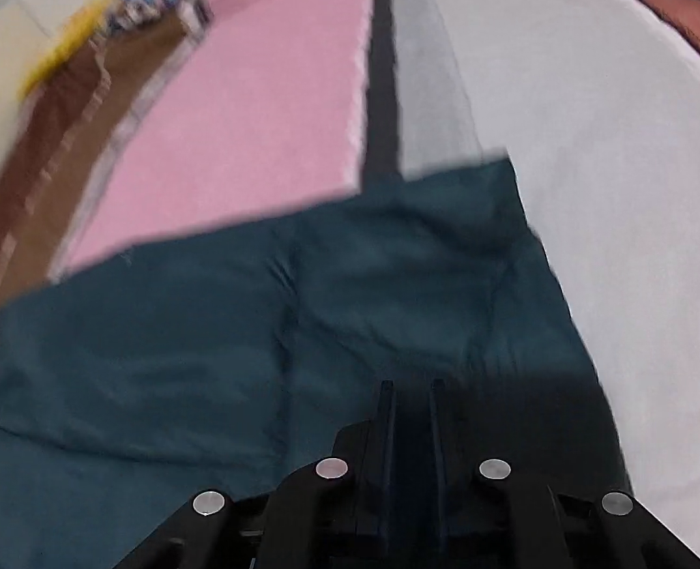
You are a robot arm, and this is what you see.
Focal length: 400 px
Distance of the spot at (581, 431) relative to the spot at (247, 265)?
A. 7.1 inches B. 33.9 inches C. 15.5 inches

A

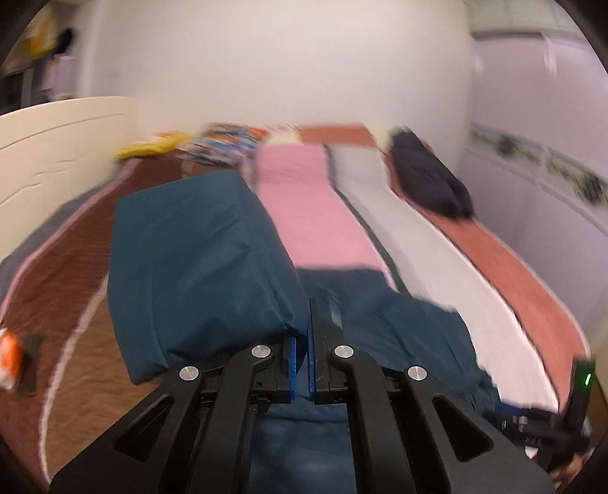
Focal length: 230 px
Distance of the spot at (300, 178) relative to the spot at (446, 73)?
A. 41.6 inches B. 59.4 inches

B

